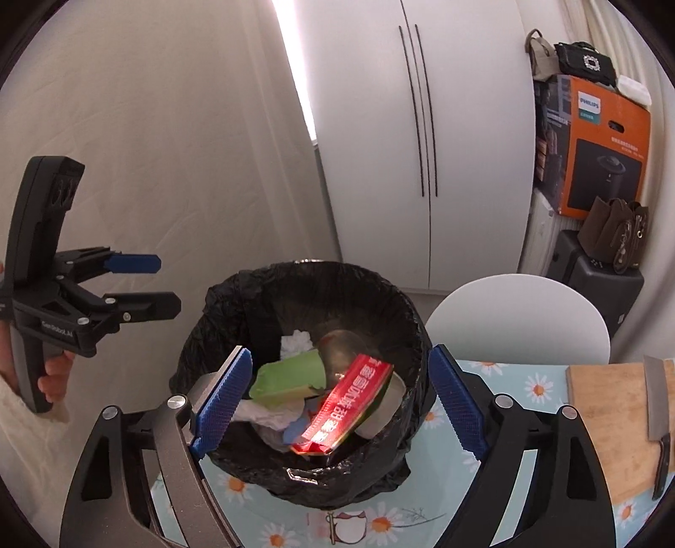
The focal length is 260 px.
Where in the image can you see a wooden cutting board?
(611, 404)

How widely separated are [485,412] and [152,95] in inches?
28.79

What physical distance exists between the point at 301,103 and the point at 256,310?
1.032 metres

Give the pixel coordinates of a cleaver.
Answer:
[658, 400]

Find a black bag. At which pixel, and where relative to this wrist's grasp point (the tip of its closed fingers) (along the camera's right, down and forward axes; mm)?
(198, 337), offset (-153, 26, 123)

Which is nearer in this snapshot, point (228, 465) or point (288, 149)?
point (228, 465)

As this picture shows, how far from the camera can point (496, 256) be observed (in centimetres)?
115.0

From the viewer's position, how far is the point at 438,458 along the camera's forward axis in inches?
10.08

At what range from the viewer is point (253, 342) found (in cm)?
32.5

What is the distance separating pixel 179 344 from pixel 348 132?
41.34 inches

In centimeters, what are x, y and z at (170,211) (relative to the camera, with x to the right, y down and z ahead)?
(-38.9, -16.1, 50.5)

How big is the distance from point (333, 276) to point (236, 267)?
528mm

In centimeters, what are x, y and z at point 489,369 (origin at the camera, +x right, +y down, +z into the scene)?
(23.5, 13.7, 33.4)

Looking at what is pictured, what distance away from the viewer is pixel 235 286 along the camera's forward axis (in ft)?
0.965

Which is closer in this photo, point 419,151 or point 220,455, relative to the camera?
point 220,455

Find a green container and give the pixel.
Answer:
(291, 374)

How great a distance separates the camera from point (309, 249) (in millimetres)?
1143

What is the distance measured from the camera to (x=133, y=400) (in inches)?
16.15

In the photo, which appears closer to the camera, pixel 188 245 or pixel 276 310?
pixel 276 310

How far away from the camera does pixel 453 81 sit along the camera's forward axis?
723mm

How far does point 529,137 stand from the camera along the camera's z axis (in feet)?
2.400

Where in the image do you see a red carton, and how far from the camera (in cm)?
(349, 400), 24.4 cm
